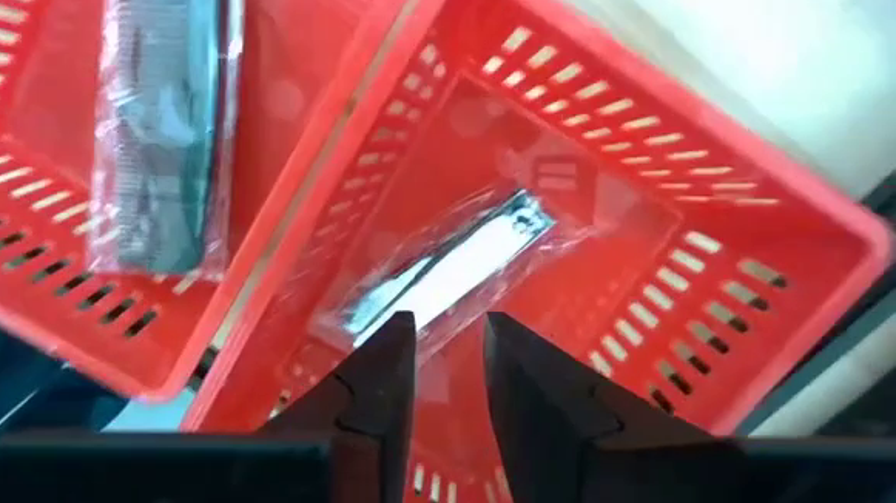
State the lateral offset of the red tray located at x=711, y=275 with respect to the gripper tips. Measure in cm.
right 8.0 cm
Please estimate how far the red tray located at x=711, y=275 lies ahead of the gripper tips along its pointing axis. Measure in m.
0.037 m
